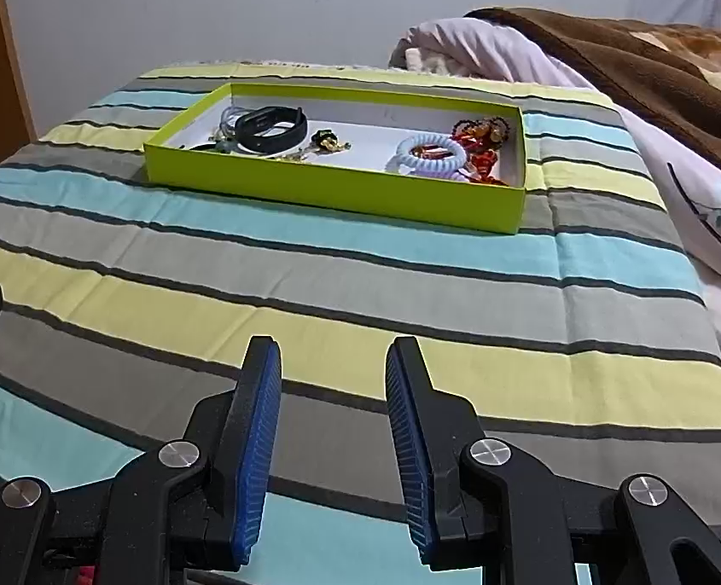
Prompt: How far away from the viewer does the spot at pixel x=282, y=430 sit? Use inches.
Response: Roughly 8.7 in from the viewpoint.

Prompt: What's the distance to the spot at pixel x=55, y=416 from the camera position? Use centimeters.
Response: The depth is 21.5 cm.

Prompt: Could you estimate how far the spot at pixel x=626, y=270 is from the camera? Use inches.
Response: It's 11.8 in away.

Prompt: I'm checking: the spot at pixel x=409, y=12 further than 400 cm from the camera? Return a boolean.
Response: false

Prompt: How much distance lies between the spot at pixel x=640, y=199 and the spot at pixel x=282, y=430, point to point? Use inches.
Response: Close to 12.3 in.

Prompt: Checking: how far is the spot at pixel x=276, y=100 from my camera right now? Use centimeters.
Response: Approximately 47.0 cm.

